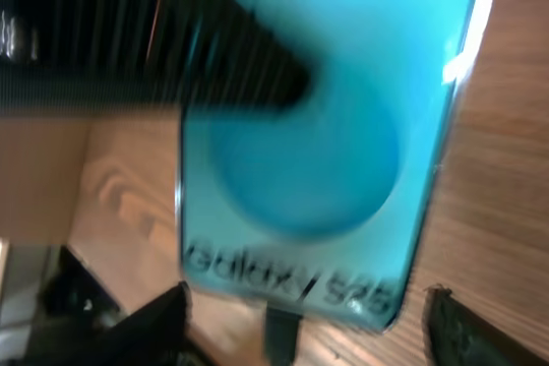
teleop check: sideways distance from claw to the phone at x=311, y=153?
1 mm to the right
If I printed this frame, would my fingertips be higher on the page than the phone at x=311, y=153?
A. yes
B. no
B
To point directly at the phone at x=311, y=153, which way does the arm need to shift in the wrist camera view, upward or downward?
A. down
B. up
B
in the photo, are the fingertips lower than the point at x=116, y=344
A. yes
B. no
B
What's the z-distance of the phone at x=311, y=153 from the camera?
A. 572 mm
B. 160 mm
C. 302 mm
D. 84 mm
D
